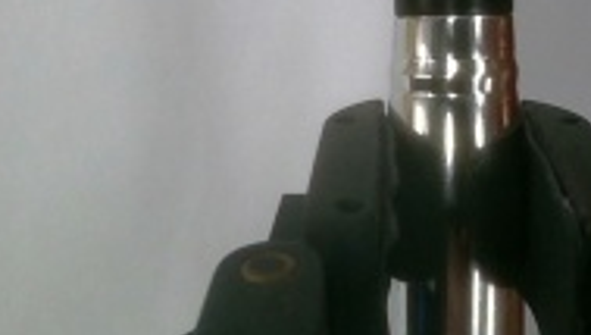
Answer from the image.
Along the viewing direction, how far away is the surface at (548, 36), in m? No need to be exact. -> 0.16m.
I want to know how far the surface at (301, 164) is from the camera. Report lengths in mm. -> 165mm.
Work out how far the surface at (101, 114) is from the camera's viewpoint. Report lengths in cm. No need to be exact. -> 17cm.
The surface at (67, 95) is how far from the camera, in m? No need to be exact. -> 0.17m.
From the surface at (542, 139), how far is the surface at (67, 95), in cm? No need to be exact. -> 12cm.
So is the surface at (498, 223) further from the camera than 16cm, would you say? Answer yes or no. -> No.
